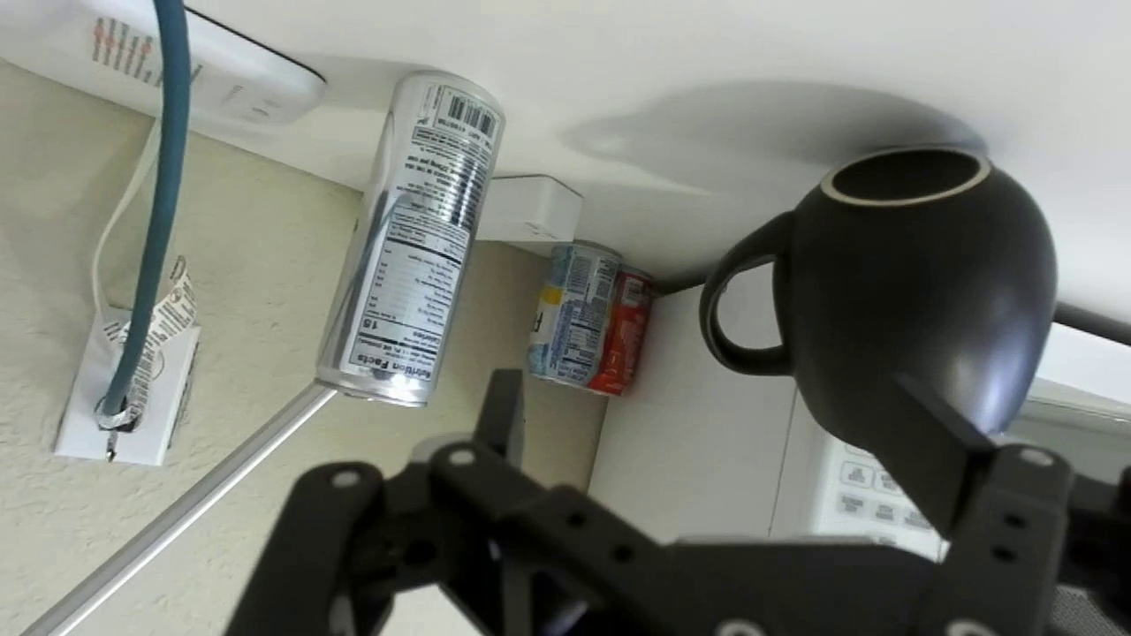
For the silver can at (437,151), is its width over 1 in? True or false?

True.

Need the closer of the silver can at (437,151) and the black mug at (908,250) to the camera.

The black mug.

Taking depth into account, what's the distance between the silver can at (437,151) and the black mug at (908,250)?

198 mm.

